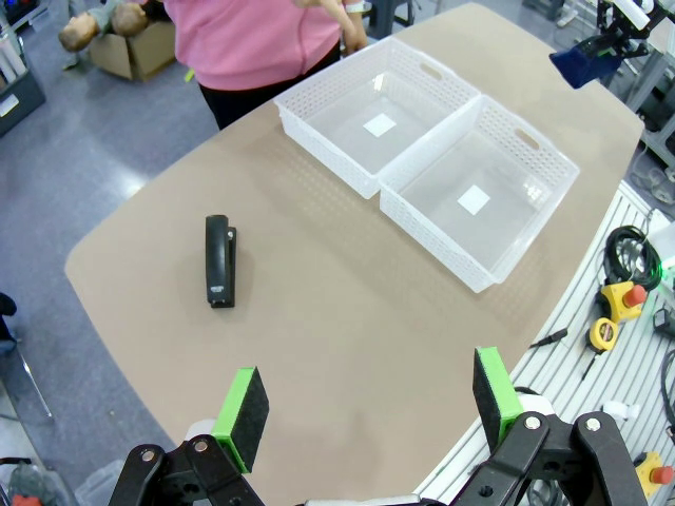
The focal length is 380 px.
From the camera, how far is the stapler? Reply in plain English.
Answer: Roughly 47.0 cm from the viewpoint.
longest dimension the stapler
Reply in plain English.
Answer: Somewhere around 11.9 cm.
